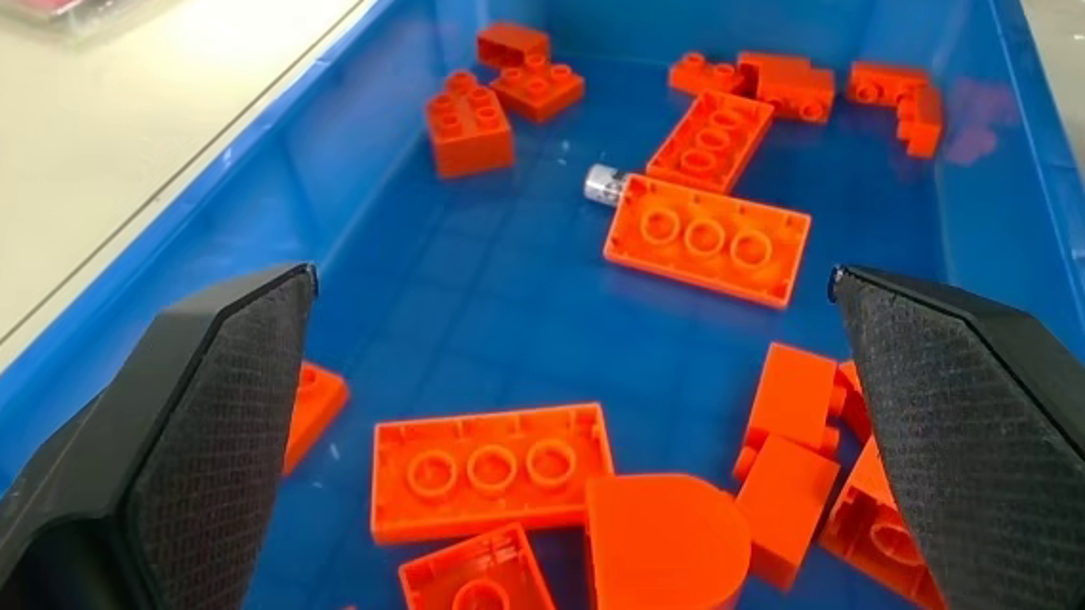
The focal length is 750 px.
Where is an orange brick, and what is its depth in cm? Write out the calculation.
Pixel: (706, 239)
Edge pixels: (614, 217), (799, 263)
Size in pixels = sqrt((799 - 614)**2 + (263 - 217)**2) = 191 px
Actual size ~ 5.9 cm
Distance from the camera = focal length * actual size / size in pixels = 750 * 5.9 / 191 = 23.2 cm
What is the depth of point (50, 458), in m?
0.06
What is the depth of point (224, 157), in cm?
21.3
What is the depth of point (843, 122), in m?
0.30
